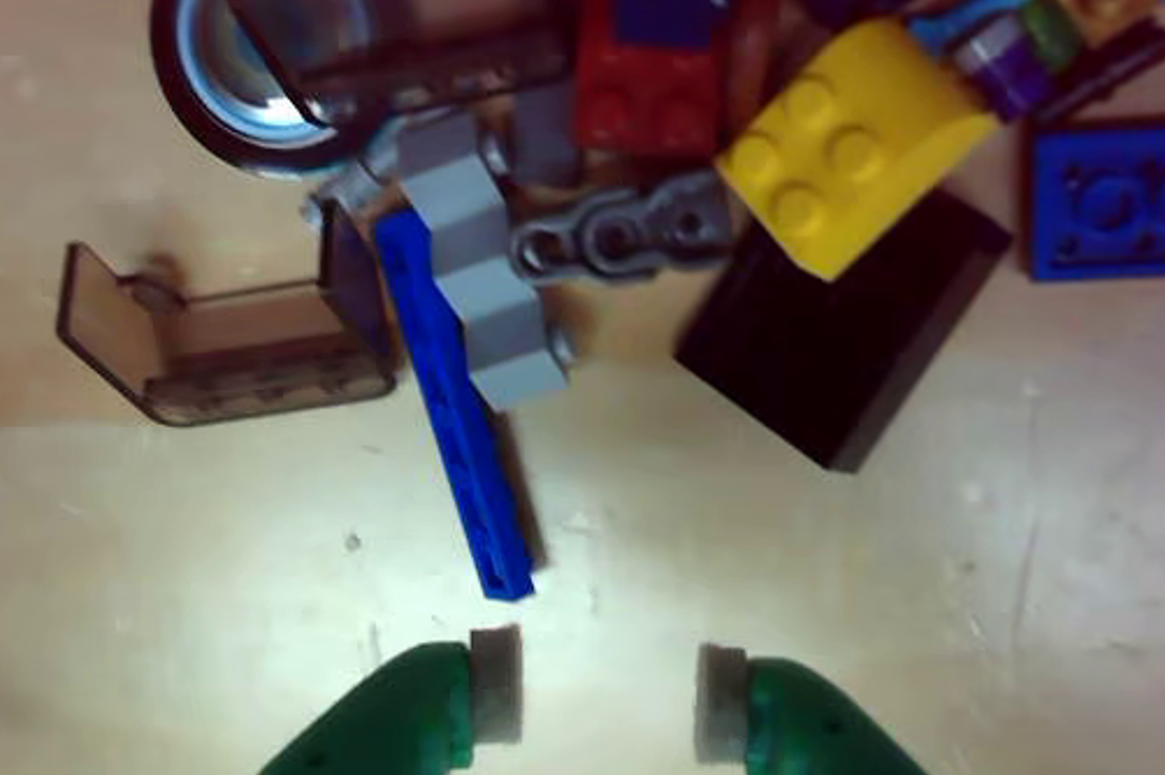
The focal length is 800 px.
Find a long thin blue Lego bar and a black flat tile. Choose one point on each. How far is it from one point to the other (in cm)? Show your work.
Long thin blue Lego bar: at (458, 430), depth ≈ 15.0 cm
Black flat tile: at (843, 323), depth ≈ 14.0 cm
Gap across the image ≈ 7.0 cm
Depth gap = 15.0 - 14.0 = 1.0 cm
Total distance = √(gap across the image² + depth gap²) = √(7.0² + 1.0²) = 7.1 cm
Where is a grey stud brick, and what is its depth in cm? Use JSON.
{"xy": [481, 279], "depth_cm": 14.1}
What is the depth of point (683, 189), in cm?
13.2
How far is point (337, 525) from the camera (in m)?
0.167
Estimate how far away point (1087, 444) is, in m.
0.147
